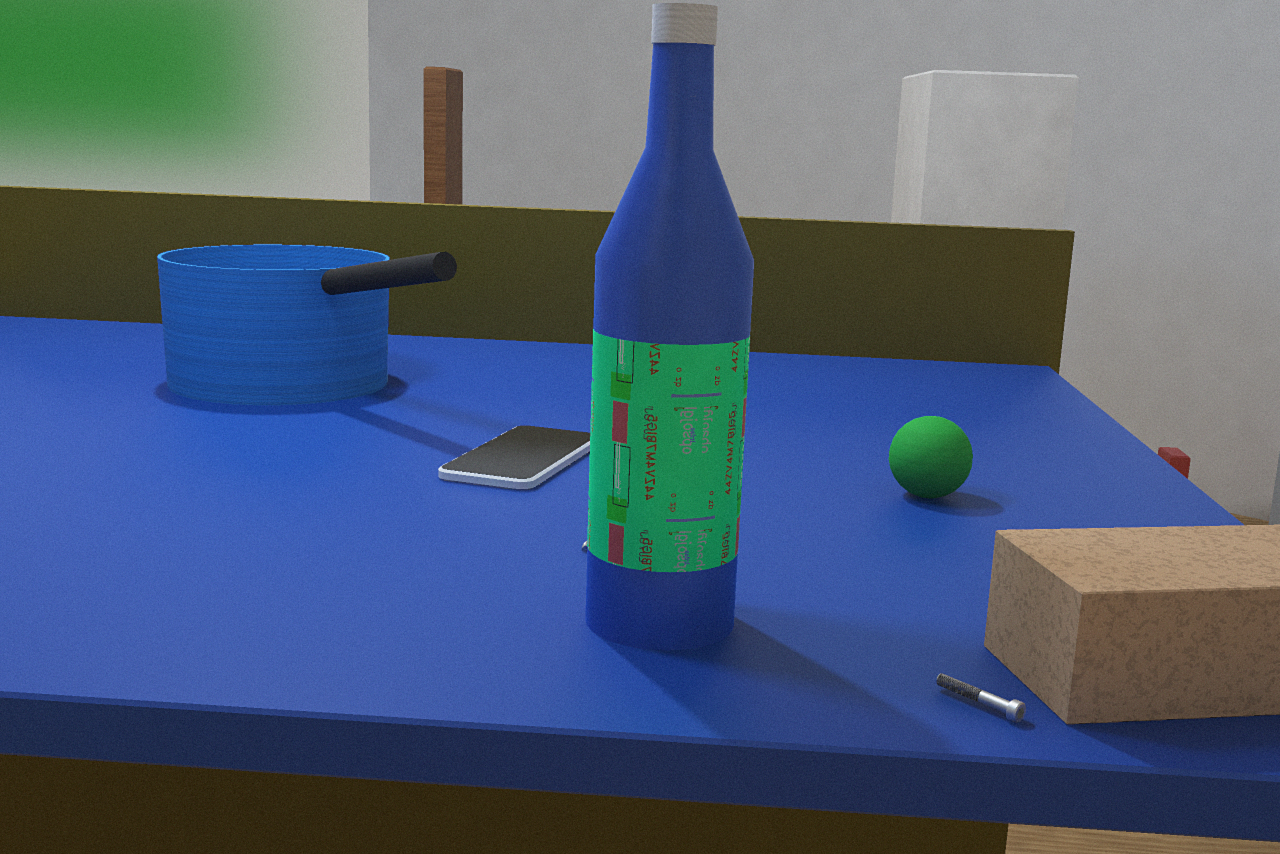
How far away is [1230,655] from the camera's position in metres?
0.580

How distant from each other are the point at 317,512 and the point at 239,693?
0.265 m

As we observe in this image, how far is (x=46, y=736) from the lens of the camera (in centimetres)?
57.1

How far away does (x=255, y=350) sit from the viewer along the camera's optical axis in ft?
3.617

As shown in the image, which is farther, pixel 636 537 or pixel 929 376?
pixel 929 376

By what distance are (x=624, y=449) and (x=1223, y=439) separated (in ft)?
11.478

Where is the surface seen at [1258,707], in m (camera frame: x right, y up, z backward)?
(0.276, -0.125, -0.589)

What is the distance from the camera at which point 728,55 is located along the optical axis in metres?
4.649

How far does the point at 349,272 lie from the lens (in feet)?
3.520

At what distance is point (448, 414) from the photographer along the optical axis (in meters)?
1.107

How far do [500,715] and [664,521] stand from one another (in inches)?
4.79

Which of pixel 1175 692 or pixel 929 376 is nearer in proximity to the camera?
pixel 1175 692

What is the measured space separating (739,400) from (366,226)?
914mm

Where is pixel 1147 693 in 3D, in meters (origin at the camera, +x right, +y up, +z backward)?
(0.222, -0.117, -0.577)

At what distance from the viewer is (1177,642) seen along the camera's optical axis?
22.59 inches

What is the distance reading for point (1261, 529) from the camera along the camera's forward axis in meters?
0.659

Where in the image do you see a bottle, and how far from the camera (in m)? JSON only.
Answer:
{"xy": [670, 369], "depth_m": 0.607}

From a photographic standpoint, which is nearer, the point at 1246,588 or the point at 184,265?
the point at 1246,588

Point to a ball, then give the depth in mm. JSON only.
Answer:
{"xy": [930, 457], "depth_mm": 883}
